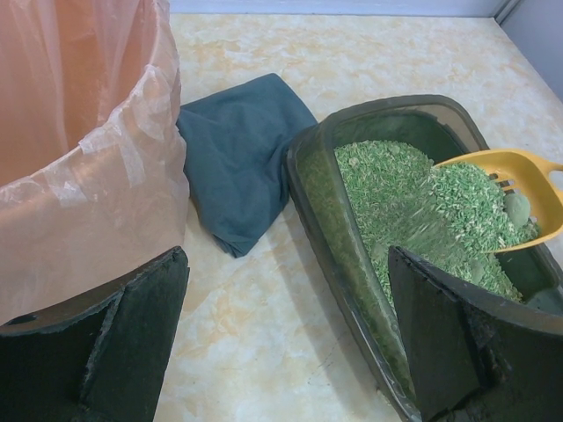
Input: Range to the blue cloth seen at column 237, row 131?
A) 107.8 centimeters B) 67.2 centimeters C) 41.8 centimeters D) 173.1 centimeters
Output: C
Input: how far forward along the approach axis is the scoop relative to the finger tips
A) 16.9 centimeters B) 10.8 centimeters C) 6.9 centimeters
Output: A
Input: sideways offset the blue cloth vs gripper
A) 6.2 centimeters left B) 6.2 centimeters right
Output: A
